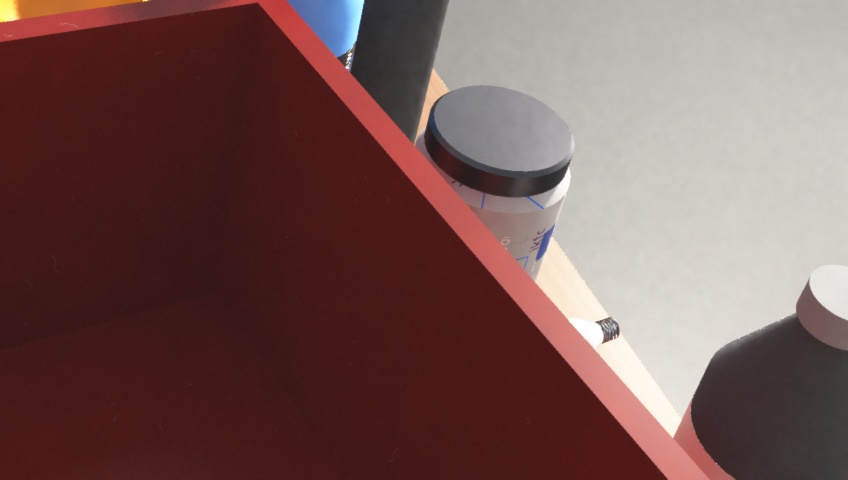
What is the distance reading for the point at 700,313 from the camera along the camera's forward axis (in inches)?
79.48

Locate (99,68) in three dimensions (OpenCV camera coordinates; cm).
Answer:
(-13.0, -6.8, 55.1)

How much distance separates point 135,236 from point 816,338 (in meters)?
0.30

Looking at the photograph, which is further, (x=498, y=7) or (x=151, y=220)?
(x=498, y=7)

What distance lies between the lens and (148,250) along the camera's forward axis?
2.080 ft

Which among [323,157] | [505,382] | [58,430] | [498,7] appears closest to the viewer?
[505,382]

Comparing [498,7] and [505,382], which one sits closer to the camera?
[505,382]

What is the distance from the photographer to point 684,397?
1.88m

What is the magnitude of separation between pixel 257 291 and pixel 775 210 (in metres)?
1.74

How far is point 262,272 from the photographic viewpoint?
630 mm

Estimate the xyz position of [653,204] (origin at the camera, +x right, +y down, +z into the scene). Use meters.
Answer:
(0.366, -0.057, 2.198)

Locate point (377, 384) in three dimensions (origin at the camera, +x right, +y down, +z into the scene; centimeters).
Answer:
(-1.9, 5.9, 56.1)

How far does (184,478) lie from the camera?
0.59m

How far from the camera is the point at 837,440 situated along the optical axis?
0.49m

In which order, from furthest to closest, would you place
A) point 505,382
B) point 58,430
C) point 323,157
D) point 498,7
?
1. point 498,7
2. point 58,430
3. point 323,157
4. point 505,382

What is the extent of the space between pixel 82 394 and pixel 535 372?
9.56 inches

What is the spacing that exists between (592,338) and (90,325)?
0.797 feet

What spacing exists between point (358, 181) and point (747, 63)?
217.2 cm

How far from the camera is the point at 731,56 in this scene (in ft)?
8.53

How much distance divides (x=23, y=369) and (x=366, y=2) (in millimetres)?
251

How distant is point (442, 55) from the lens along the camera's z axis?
2.40 m

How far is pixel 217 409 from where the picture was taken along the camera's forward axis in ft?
2.04

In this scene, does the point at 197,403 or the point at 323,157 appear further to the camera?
the point at 197,403
